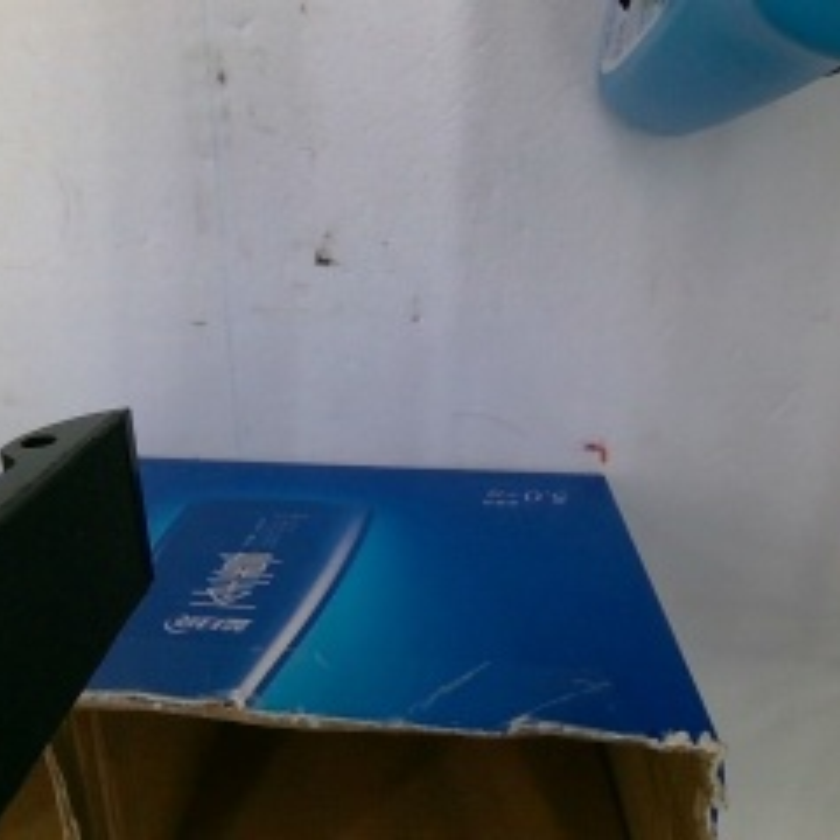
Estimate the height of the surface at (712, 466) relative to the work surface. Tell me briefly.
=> It's 0.000 metres up.
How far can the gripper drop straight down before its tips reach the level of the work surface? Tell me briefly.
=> I'd estimate 0.196 metres.
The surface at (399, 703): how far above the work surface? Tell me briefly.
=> Its height is 0.157 metres.
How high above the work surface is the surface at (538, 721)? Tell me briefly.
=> Its height is 0.161 metres.
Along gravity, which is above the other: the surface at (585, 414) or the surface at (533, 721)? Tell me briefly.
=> It's the surface at (533, 721).
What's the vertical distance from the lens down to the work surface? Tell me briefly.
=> It's 0.303 metres up.
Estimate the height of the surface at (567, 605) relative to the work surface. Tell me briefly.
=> It's 0.110 metres up.
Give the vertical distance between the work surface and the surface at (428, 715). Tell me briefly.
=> Its height is 0.161 metres.
